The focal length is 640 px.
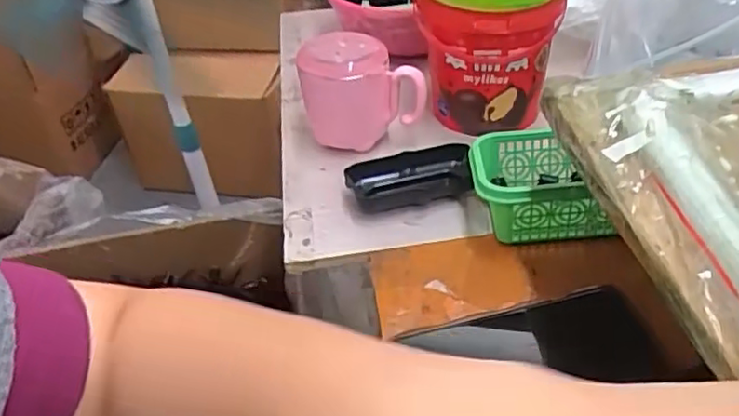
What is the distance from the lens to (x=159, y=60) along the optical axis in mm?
1162

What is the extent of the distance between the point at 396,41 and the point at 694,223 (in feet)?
1.58

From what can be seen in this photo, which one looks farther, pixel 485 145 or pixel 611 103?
pixel 485 145

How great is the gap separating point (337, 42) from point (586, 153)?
0.941ft

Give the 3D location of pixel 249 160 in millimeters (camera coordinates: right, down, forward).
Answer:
(-300, -122, 1707)

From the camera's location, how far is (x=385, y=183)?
1.802 ft

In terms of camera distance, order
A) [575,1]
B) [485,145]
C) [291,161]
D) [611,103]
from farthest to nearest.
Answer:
[575,1] > [291,161] > [485,145] > [611,103]

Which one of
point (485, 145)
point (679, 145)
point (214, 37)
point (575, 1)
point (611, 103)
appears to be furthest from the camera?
point (214, 37)

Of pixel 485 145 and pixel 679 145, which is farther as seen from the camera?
pixel 485 145

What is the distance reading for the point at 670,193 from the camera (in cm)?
29.4

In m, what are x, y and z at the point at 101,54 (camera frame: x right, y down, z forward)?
(-0.757, -0.441, 1.976)

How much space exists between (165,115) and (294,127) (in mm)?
1373

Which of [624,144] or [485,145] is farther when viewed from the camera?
[485,145]

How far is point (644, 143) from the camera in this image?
325 millimetres

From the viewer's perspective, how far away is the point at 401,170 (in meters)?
0.55

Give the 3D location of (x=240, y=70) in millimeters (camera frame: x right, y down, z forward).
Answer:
(-288, -315, 1527)

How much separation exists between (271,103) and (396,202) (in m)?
1.08

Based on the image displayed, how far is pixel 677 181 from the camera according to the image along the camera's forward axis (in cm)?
29.4

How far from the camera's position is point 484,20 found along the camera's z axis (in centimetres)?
52.0

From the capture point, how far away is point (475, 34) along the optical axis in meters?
0.53

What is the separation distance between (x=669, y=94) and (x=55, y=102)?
1665 mm

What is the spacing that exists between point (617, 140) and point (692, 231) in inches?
3.27

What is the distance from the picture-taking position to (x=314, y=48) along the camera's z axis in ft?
1.87
